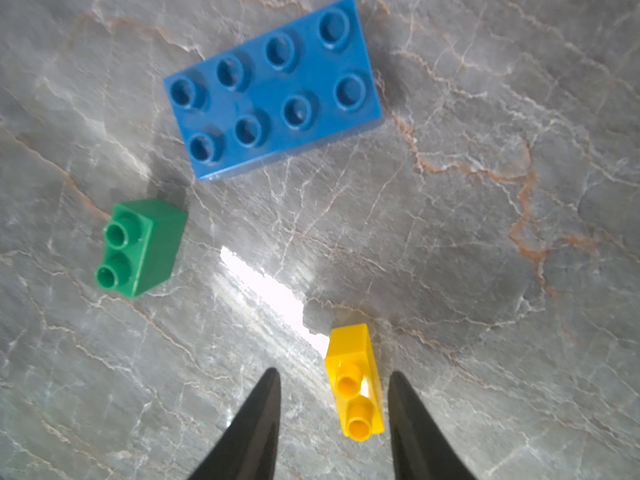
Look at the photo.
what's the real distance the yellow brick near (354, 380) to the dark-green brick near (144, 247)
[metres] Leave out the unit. 0.090
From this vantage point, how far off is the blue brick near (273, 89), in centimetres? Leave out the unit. 8.2
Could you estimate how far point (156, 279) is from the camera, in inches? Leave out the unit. 4.6
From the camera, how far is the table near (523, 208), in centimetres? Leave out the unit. 9.6
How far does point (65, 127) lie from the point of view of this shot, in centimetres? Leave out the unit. 12.1
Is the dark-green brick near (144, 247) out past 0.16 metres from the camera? no
